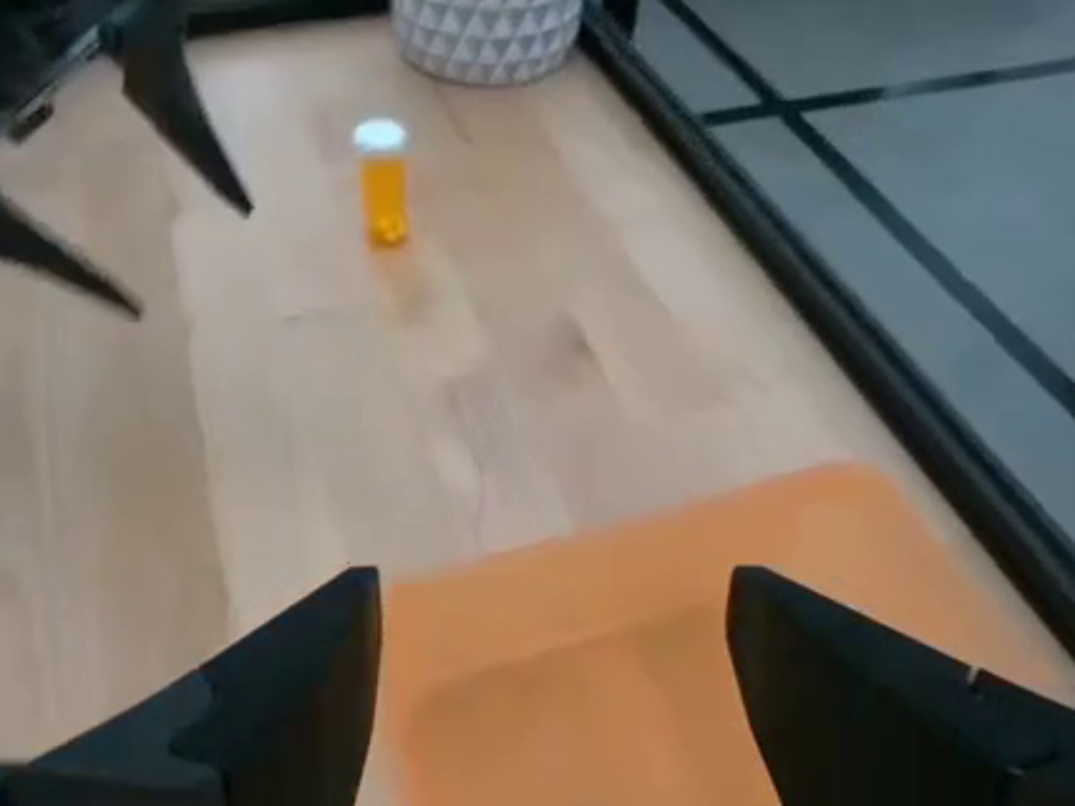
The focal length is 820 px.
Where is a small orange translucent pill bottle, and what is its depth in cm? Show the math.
Location: (378, 137)
Edge pixels: (380, 119), (380, 245)
Size in pixels = 245 − 119 = 126 px
Actual size ≈ 6.5 cm
Depth = focal length × actual size ÷ size in pixels = 820 × 6.5 ÷ 126 = 42.3 cm
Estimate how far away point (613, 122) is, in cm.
52.4
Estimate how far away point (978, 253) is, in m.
1.75
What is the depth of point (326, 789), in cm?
8.1
